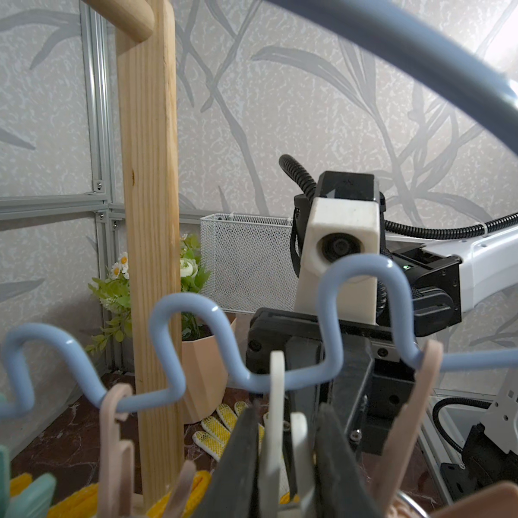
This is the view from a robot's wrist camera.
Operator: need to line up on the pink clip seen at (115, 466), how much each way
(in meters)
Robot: Left: 0.055 metres; down: 0.010 metres.
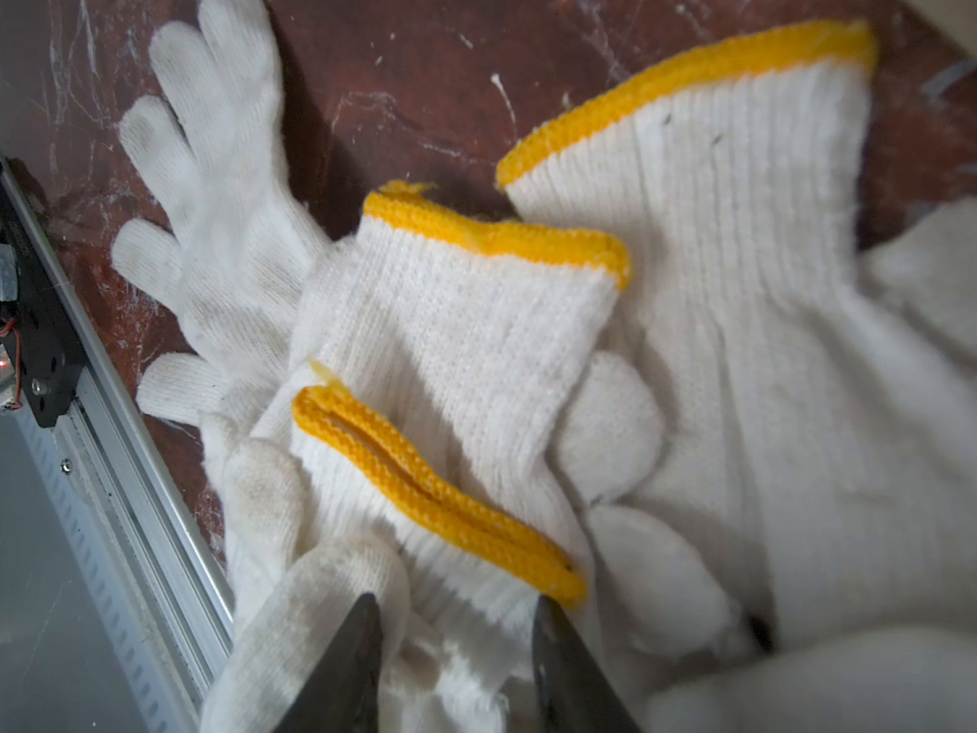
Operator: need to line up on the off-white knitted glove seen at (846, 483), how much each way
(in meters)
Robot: Right: 0.060 metres; up: 0.045 metres.
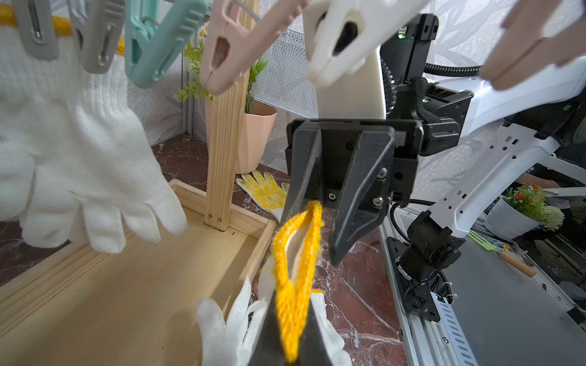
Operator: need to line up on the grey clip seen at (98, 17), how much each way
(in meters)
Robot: Left: 0.099 metres; up: 0.112 metres.
